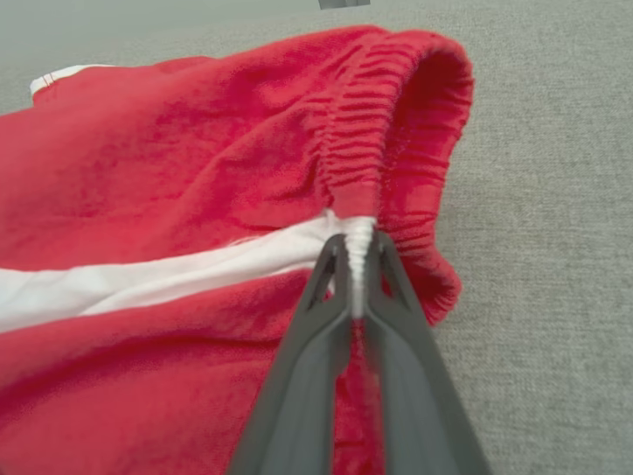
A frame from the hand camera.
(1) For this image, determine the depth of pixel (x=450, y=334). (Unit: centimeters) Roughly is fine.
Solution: approx. 13 centimeters
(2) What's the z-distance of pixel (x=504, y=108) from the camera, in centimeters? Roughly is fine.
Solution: approx. 19 centimeters
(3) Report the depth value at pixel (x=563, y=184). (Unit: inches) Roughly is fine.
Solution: approx. 6 inches
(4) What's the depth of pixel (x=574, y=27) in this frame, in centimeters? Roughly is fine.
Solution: approx. 22 centimeters
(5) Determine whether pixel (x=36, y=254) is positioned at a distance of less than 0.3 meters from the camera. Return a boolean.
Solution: true
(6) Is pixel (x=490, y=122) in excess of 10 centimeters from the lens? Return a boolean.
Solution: true
